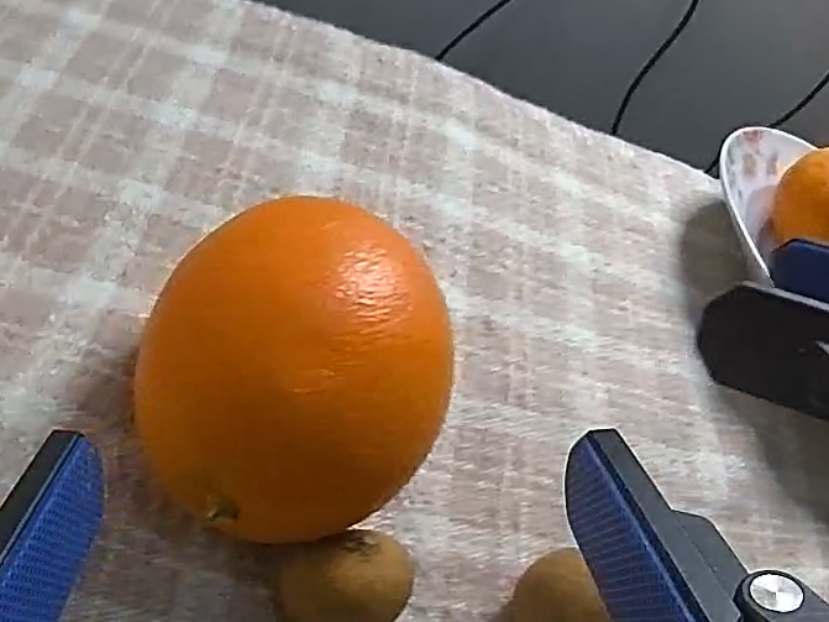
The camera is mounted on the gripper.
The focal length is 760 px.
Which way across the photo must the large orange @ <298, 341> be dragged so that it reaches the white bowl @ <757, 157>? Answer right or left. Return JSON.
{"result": "right"}
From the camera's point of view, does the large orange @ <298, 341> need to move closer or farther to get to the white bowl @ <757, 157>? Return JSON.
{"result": "farther"}
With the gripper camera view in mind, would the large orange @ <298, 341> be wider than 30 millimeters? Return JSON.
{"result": true}
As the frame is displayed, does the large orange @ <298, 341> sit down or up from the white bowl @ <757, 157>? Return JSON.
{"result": "down"}
